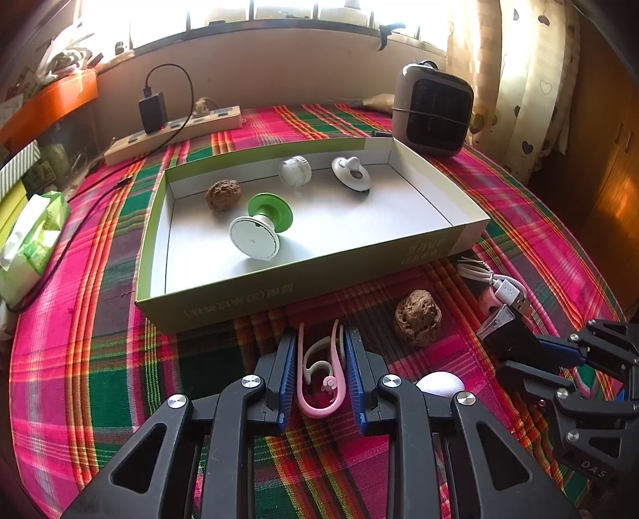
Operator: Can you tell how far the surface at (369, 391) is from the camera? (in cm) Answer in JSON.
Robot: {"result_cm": 7.3}
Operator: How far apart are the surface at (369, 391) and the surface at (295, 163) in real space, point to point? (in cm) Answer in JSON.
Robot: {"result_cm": 18.5}
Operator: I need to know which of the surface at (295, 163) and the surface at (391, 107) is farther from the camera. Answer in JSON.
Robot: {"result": "surface at (391, 107)"}
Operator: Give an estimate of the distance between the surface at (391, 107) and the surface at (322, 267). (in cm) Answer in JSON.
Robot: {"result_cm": 48.1}
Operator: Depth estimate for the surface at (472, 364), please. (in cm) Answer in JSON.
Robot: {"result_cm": 12.1}
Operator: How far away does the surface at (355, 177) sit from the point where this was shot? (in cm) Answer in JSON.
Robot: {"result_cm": 21.2}
